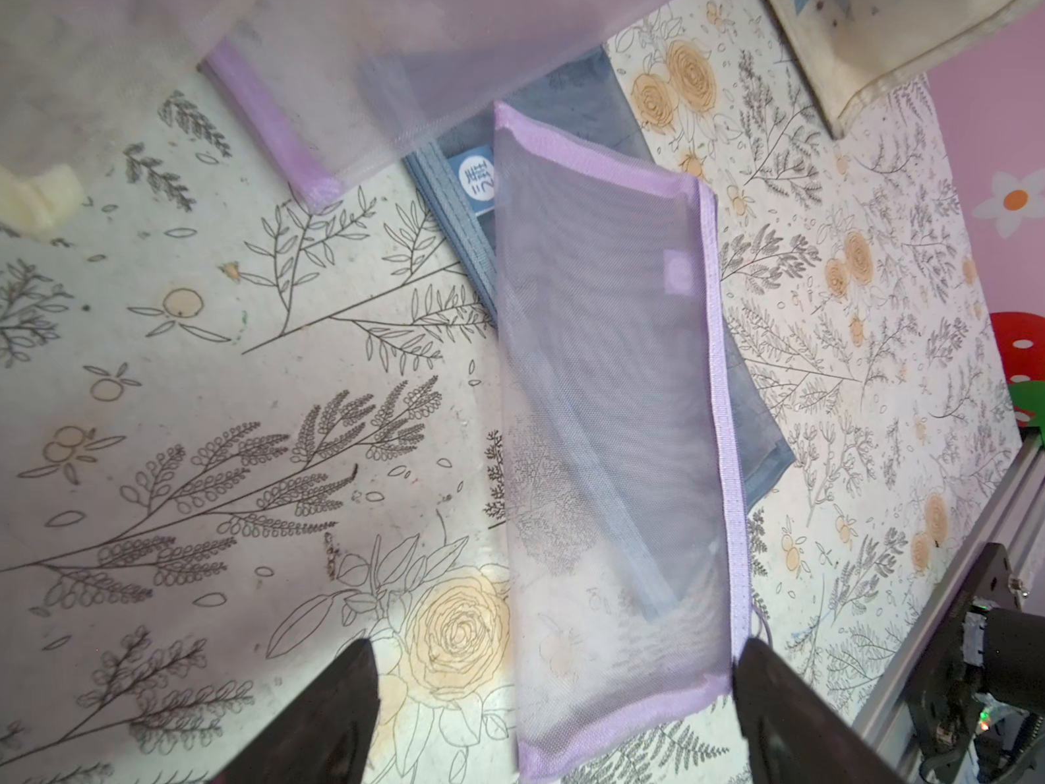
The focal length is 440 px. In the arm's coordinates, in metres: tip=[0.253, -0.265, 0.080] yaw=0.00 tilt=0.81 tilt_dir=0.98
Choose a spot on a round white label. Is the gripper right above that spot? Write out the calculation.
Round white label: pixel (475, 167)
Where the gripper would land: (463, 592)
Gap right in the image: about -0.004 m
Gap up in the image: about 0.147 m
Image right, in the arm's axes = (cos(yaw), sin(yaw)) = (cos(0.00), sin(0.00)) = (1.000, 0.000)
Image up, in the arm's axes = (-sin(yaw), cos(yaw)) = (0.000, 1.000)
Move = gap right * image right + gap up * image up = -0.004 * (1.000, 0.000) + 0.147 * (0.000, 1.000) = (-0.004, 0.147) m
Goal = tip + move = (0.253, -0.265) + (-0.004, 0.147) = (0.249, -0.118) m
Distance to move = sqrt((-0.004)^2 + 0.147^2) = 0.147 m
Lined up (within 0.02 m)? 0.147 >= 0.02, so no
